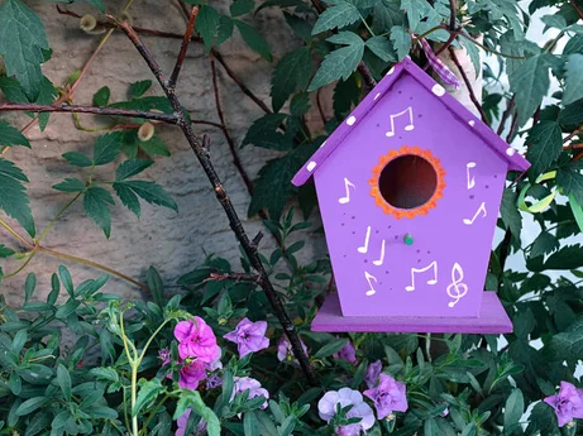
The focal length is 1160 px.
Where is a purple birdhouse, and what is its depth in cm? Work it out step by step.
Position in the image: (410, 212)
Opposite edges: (407, 58), (410, 331)
Apparent size = sqrt((410 - 407)**2 + (331 - 58)**2) = 273 px
True size ~ 18.3 cm
Depth = focal length * true size / apparent size = 1160 * 18.3 / 273 = 77.8 cm
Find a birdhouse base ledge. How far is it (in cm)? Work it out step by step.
Position in the image: (412, 324)
Opposite edges: (311, 324), (509, 319)
Apparent size = sqrt((509 - 311)**2 + (324 - 319)**2) = 198 px
True size ~ 13.3 cm
Depth = focal length * true size / apparent size = 1160 * 13.3 / 198 = 77.9 cm
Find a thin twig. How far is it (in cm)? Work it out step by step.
Position in the image: (225, 205)
Opposite edges: (127, 23), (316, 382)
Apparent size = sqrt((316 - 127)**2 + (382 - 23)**2) = 406 px
True size ~ 28.9 cm
Depth = focal length * true size / apparent size = 1160 * 28.9 / 406 = 82.6 cm
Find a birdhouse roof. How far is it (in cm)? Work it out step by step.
Position in the image: (376, 100)
Opposite edges: (323, 143), (510, 145)
Apparent size = sqrt((510 - 323)**2 + (145 - 143)**2) = 187 px
True size ~ 12.0 cm
Depth = focal length * true size / apparent size = 1160 * 12.0 / 187 = 74.4 cm
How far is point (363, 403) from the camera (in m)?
0.816
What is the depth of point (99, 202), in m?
0.883
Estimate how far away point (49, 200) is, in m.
0.923
